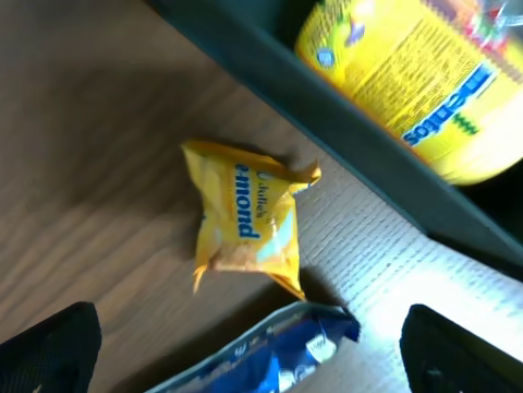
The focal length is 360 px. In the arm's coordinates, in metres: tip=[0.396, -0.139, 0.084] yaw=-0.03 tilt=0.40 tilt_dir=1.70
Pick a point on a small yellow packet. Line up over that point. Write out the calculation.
Small yellow packet: at (245, 218)
Going straight down, the gripper lands at: (254, 267)
Error right in the image ~ -0.004 m
Error up in the image ~ 0.022 m
Image right, in the arm's axes = (cos(yaw), sin(yaw)) = (cos(-0.03), sin(-0.03)) = (1.000, -0.030)
Image up, in the arm's axes = (-sin(yaw), cos(yaw)) = (0.030, 1.000)
Move = error right * image right + error up * image up = -0.004 * (1.000, -0.030) + 0.022 * (0.030, 1.000) = (-0.003, 0.022) m
New position = tip + move = (0.396, -0.139) + (-0.003, 0.022) = (0.393, -0.117) m
Length of the move = sqrt((-0.003)**2 + 0.022**2) = 0.022 m
Already lined up (within 0.02 m)? 0.022 >= 0.02, so no
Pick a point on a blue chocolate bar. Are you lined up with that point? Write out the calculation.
Blue chocolate bar: at (271, 349)
Going straight down, the gripper lands at: (254, 267)
Error right in the image ~ 0.008 m
Error up in the image ~ -0.043 m
Image right, in the arm's axes = (cos(yaw), sin(yaw)) = (cos(-0.03), sin(-0.03)) = (1.000, -0.030)
Image up, in the arm's axes = (-sin(yaw), cos(yaw)) = (0.030, 1.000)
Move = error right * image right + error up * image up = 0.008 * (1.000, -0.030) + (-0.043) * (0.030, 1.000) = (0.007, -0.043) m
New position = tip + move = (0.396, -0.139) + (0.007, -0.043) = (0.403, -0.182) m
Length of the move = sqrt(0.007**2 + (-0.043)**2) = 0.044 m
Lined up (within 0.02 m)? 0.044 >= 0.02, so no
